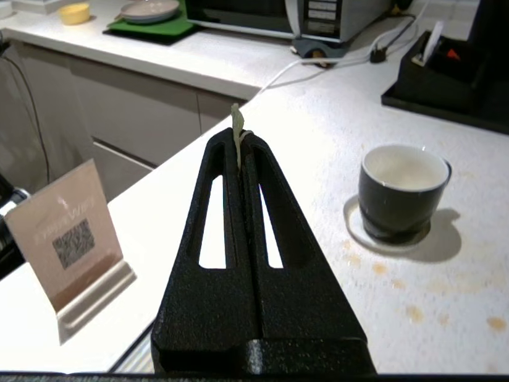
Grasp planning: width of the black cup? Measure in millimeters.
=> 88
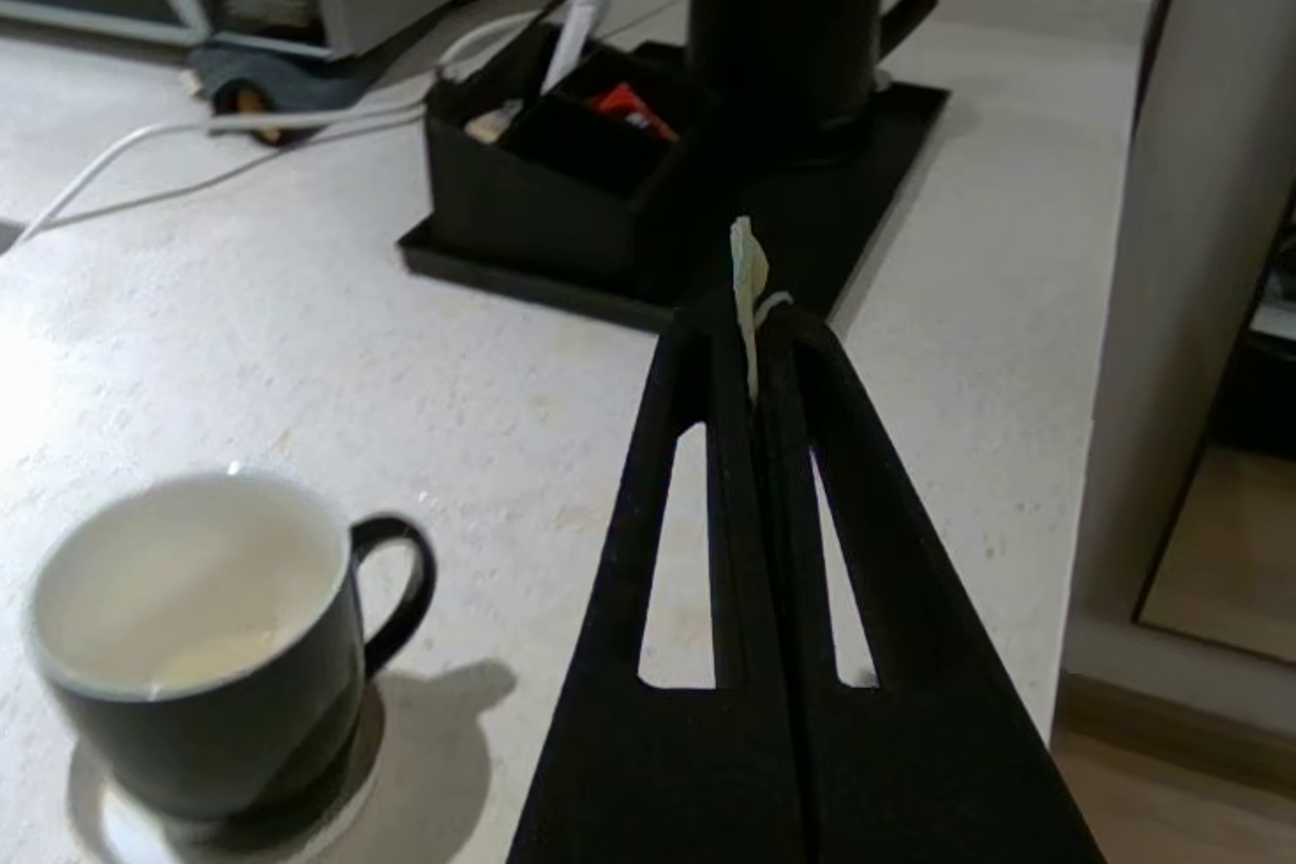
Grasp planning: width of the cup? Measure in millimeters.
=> 102
